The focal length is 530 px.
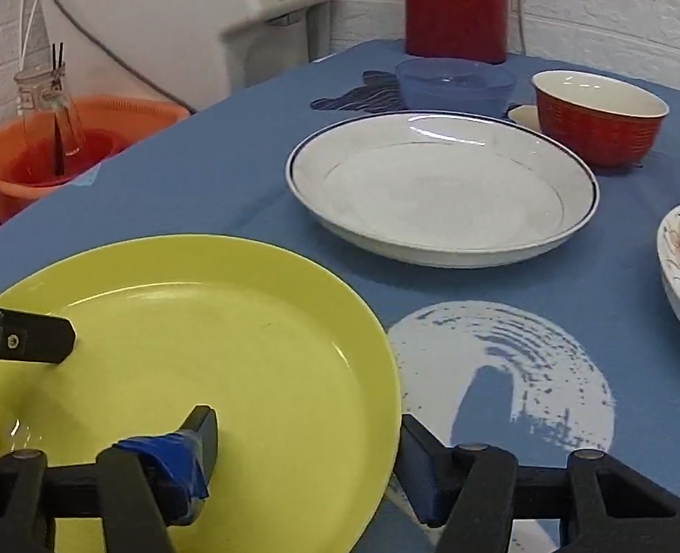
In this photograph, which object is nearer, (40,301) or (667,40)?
(40,301)

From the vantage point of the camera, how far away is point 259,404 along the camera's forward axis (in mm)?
160

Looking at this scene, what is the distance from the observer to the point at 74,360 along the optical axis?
175 millimetres

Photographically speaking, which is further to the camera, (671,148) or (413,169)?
(671,148)

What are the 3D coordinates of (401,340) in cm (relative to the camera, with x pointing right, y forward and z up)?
(2.6, 22.0, -2.7)

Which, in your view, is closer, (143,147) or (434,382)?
(434,382)

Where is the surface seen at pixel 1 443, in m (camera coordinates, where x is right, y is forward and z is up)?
(-0.112, 0.144, -0.055)

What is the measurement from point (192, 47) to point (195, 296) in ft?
1.85

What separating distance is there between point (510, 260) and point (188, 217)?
0.19 meters

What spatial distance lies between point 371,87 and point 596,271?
33.0 cm

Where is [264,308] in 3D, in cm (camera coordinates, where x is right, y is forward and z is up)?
(-2.7, 18.9, -1.1)

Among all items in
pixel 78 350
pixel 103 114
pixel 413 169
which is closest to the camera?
pixel 78 350

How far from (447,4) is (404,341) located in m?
0.52

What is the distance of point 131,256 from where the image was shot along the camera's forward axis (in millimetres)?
197

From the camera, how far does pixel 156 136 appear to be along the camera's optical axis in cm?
42.8

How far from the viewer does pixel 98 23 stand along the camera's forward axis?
68.3 centimetres

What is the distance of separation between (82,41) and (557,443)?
853mm

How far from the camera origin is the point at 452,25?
58.9cm

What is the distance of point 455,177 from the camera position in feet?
1.05

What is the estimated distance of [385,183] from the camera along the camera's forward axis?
31.8cm

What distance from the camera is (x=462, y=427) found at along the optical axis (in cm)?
18.3

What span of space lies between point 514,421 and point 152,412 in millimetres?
128

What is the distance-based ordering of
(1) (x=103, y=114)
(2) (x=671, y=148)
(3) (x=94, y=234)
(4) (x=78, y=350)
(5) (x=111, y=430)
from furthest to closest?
(1) (x=103, y=114)
(2) (x=671, y=148)
(3) (x=94, y=234)
(4) (x=78, y=350)
(5) (x=111, y=430)
